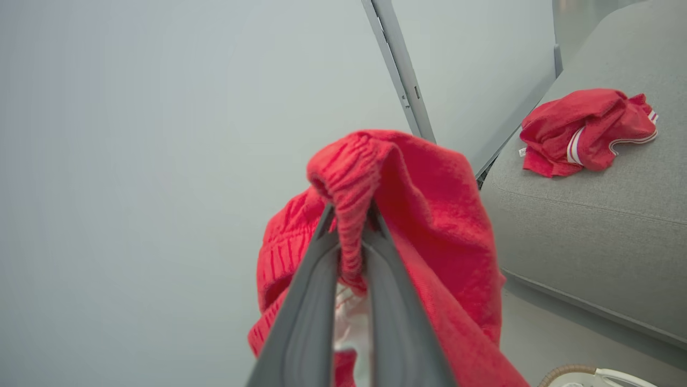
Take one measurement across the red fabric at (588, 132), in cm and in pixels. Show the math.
True size: about 12.8 cm
Edges: (581, 90), (595, 170)
Size in pixels = sqrt((595 - 581)^2 + (170 - 90)^2) = 81 px
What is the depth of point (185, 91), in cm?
39.9
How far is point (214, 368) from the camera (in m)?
0.545
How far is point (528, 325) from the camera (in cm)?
57.2
